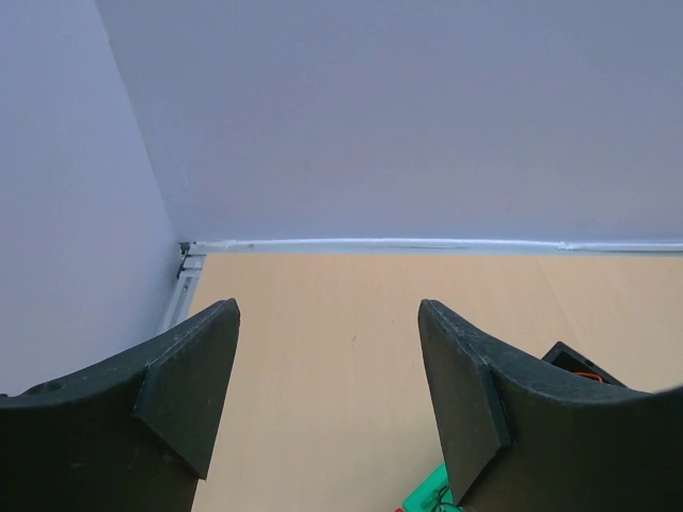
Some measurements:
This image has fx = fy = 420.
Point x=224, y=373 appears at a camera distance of 14 cm.
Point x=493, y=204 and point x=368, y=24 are 31 cm apart.
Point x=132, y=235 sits 51 cm from the camera.
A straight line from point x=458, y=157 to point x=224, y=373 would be 51 cm long.
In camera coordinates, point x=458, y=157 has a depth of 57 cm.
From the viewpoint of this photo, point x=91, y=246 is 43 cm away.
